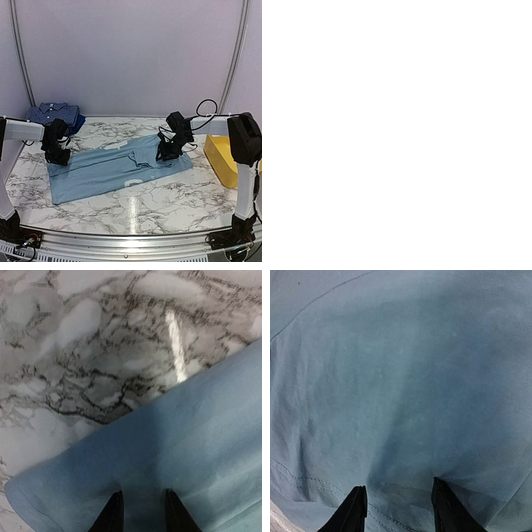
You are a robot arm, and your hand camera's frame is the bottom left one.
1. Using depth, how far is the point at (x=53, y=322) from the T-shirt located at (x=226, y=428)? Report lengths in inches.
4.2 inches
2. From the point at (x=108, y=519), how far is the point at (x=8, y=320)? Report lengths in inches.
4.8 inches
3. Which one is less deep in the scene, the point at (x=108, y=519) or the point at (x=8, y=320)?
the point at (x=108, y=519)
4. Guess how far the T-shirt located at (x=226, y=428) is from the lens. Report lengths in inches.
3.3 inches
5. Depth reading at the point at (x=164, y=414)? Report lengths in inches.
3.5 inches
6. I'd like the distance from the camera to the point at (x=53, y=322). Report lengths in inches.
3.5 inches
